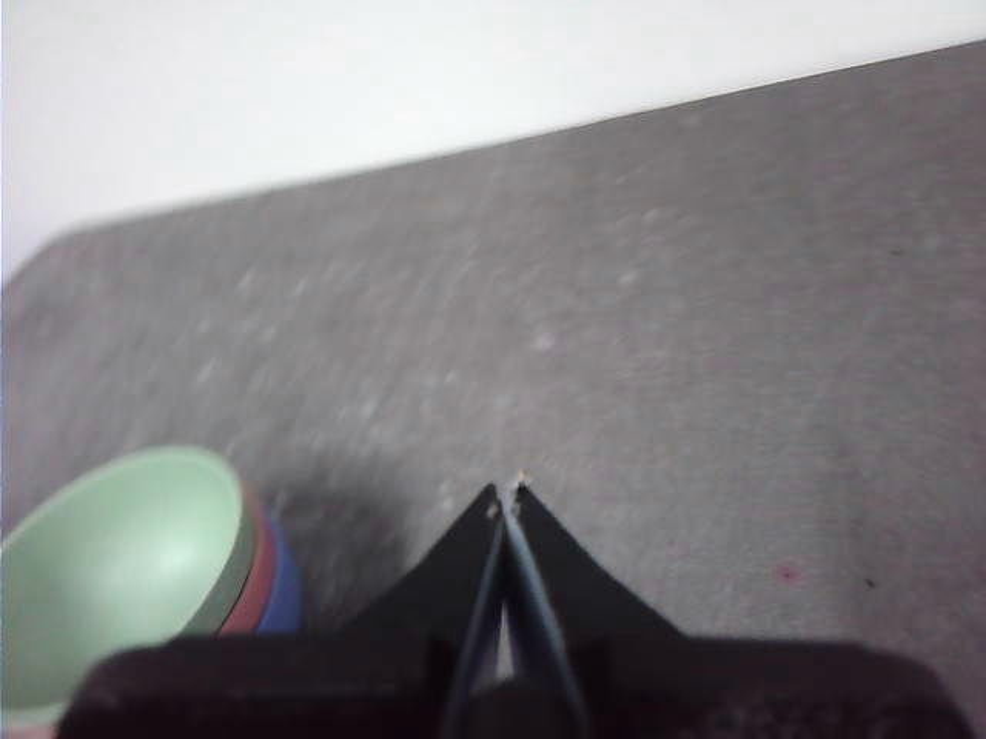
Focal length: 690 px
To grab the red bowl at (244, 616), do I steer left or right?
left
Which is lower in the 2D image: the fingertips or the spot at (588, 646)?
the spot at (588, 646)
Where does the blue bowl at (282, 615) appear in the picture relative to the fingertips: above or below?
below
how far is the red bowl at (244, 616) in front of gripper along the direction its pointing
148 mm
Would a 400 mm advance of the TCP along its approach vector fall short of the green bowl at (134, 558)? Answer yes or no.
no
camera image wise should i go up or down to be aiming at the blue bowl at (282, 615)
down
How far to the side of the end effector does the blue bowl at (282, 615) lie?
left by 113 mm
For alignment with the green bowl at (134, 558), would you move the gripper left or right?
left
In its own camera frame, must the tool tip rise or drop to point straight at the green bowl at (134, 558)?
down
